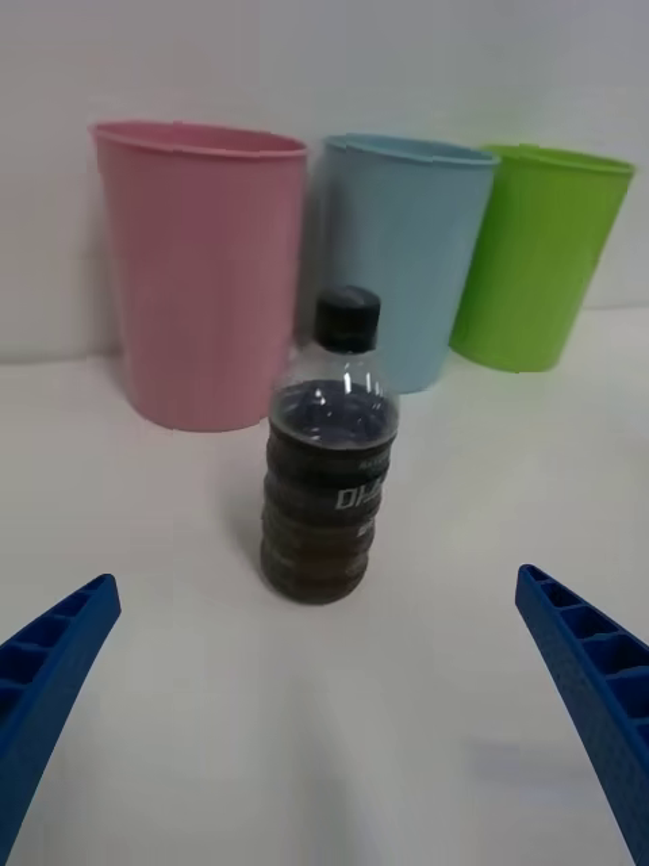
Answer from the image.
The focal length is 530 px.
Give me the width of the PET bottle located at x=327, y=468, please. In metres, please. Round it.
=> 0.06 metres.
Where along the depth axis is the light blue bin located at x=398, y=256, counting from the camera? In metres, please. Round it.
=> 0.47 metres.
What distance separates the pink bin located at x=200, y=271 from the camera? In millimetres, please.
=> 383 millimetres.
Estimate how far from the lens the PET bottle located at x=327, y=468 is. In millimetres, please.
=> 261 millimetres.
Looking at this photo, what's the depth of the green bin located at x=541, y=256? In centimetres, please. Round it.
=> 55 centimetres.
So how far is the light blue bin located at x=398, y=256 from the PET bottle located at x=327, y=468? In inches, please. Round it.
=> 11 inches.
